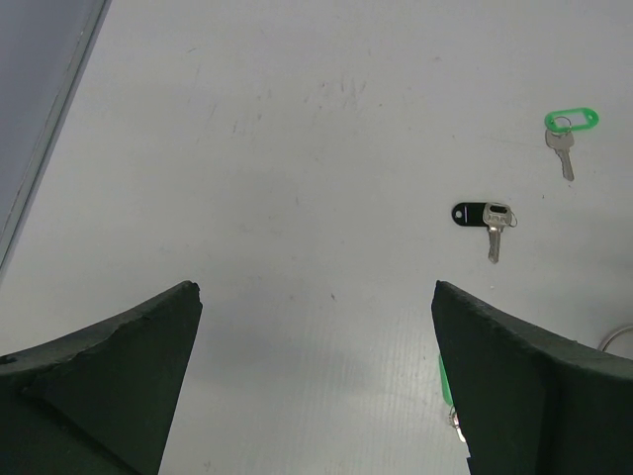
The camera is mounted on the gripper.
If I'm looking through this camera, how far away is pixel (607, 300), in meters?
Roughly 0.323m.
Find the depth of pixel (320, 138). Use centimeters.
Roughly 36.6cm.
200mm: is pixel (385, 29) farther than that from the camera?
Yes.
